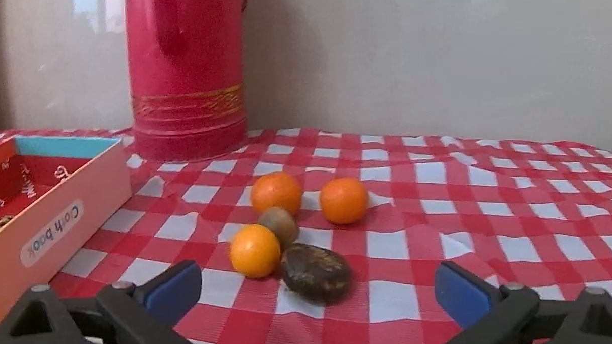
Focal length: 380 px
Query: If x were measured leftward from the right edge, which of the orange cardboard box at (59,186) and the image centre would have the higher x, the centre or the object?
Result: The object.
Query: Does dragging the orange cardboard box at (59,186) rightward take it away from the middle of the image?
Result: No.
